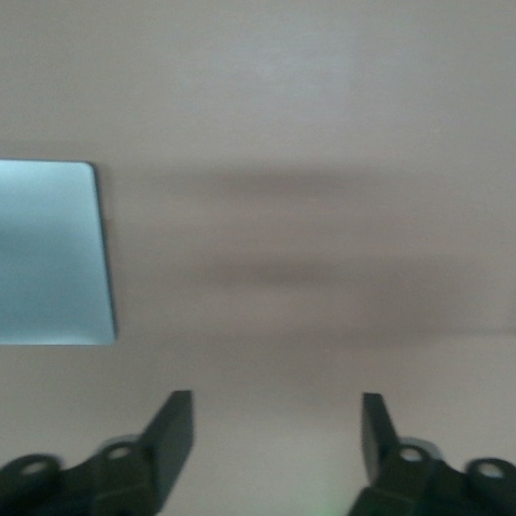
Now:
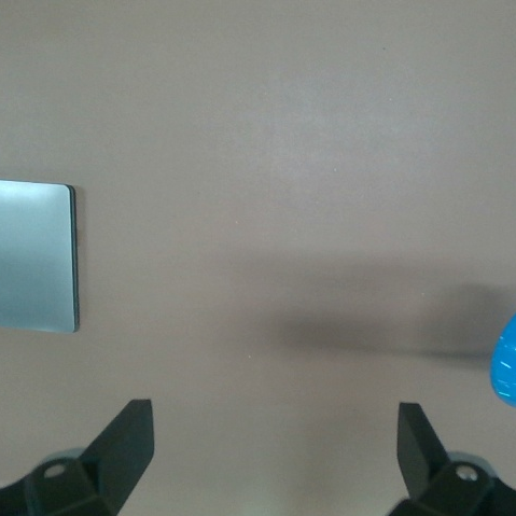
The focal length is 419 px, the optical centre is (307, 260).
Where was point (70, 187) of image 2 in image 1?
[92, 166]
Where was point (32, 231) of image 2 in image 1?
[45, 224]
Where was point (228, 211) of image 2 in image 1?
[302, 186]
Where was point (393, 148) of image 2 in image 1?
[505, 100]
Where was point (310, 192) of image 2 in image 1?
[404, 158]
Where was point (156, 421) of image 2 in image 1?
[220, 428]
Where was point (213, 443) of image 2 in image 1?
[286, 443]
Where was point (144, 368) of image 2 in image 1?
[203, 375]
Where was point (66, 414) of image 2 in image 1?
[110, 431]
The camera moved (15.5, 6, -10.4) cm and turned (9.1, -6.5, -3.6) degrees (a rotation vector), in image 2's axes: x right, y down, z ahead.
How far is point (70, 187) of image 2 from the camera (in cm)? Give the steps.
In image 1: (92, 166)
Lens distortion: small
Corrected for the turn = (92, 166) rotated by (-9.1, 6.5, 3.6) degrees = (157, 226)
Disparity in x = 157 − 70 = 87 px
Pixels from centre = 157 − 307 = -150 px
Depth = (focal length × move right − pixels from centre × move ahead) / disparity = (419 × 15.5 − (-150) × (-10.4)) / 87 = (6494.5 − 1560) / 87 = 4934.5 / 87 = 56.7 cm
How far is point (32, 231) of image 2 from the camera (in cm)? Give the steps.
In image 1: (45, 224)
Lens distortion: small
Corrected for the turn = (45, 224) rotated by (-9.1, 6.5, 3.6) degrees = (108, 277)
Disparity in x = 108 − 32 = 76 px
Pixels from centre = 108 − 307 = -199 px
Depth = (focal length × move right − pixels from centre × move ahead) / disparity = (419 × 15.5 − (-199) × (-10.4)) / 76 = (6494.5 − 2069.6) / 76 = 4424.9 / 76 = 58.2 cm
